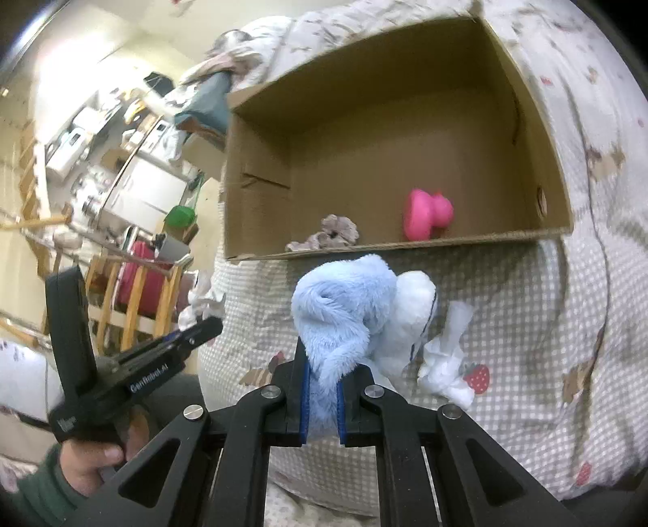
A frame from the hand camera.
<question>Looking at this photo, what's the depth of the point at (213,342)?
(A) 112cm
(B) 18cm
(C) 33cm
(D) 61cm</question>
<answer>(C) 33cm</answer>
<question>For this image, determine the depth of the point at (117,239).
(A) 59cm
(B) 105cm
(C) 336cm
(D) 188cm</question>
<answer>(D) 188cm</answer>
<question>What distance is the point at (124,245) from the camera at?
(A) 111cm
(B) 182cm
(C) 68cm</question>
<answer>(B) 182cm</answer>
